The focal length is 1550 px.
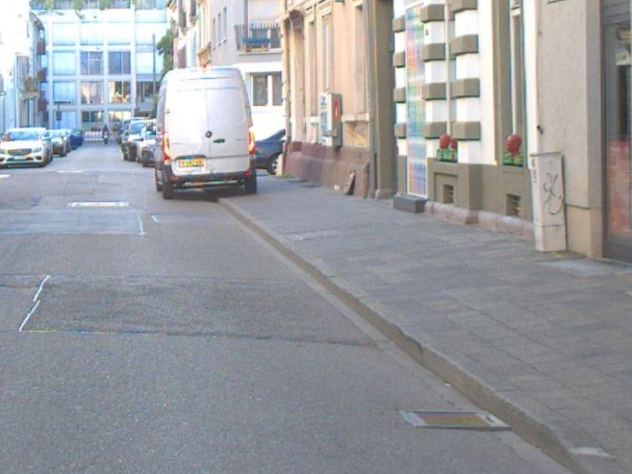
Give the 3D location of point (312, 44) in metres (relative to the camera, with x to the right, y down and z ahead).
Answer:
(-0.09, -4.38, 37.04)

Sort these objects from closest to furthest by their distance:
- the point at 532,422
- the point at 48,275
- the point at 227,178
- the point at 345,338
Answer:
the point at 532,422, the point at 345,338, the point at 48,275, the point at 227,178

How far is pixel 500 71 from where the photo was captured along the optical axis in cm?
1913

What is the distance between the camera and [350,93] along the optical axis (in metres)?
30.9

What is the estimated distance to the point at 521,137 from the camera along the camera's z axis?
19065 mm

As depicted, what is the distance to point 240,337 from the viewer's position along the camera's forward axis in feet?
39.7

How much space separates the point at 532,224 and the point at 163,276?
4261 millimetres

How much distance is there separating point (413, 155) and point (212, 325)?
38.7ft

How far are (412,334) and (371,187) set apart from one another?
622 inches

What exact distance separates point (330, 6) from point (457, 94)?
13.0 metres

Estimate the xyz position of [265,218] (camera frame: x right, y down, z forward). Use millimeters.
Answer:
(-841, -296, 26163)

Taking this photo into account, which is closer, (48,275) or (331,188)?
(48,275)

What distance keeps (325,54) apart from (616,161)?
19992mm

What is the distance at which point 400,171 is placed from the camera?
81.7 feet

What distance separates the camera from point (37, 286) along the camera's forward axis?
51.0 feet

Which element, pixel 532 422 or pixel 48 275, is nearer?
pixel 532 422

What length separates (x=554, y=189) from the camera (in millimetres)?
16200

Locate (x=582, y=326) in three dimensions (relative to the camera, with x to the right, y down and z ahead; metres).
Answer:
(1.92, 0.61, 11.63)

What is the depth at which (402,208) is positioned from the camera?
2400cm

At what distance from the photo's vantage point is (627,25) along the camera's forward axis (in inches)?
581

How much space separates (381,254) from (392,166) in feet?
30.3

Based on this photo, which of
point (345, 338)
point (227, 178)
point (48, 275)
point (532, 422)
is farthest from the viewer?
point (227, 178)
